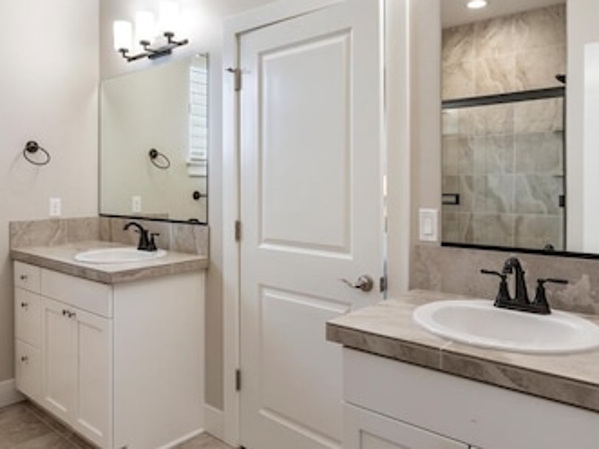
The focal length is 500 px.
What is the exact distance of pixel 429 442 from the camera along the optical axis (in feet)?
4.26

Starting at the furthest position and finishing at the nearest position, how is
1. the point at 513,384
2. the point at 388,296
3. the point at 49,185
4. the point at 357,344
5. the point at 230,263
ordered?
the point at 49,185 > the point at 230,263 > the point at 388,296 > the point at 357,344 > the point at 513,384

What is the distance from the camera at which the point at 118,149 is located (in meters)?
3.11

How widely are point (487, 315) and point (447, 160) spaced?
1.83 ft

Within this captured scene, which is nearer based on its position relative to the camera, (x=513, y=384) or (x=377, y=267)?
(x=513, y=384)

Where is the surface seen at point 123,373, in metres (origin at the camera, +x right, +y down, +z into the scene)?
(-0.79, 0.67, 2.25)

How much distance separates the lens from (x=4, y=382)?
9.48 feet

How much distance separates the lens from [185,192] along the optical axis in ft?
8.83

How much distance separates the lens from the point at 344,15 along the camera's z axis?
1.96 metres

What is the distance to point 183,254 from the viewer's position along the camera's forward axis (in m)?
2.68

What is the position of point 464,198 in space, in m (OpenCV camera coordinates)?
(0.58, -0.10, 1.78)

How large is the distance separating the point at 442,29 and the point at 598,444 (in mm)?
1342

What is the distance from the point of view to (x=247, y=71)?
7.63 ft

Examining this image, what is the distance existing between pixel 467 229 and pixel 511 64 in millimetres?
570

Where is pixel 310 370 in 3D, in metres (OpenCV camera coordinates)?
(0.04, 0.62, 2.17)

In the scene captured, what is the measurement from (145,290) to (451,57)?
1.64 meters

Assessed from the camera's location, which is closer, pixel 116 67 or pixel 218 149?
pixel 218 149

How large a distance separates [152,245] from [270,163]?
35.8 inches

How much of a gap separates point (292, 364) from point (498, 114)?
4.34ft

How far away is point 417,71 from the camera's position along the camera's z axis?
184 cm

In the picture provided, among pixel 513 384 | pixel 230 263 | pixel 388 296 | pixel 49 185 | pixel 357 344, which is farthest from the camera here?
pixel 49 185

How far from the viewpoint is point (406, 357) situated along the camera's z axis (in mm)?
1308
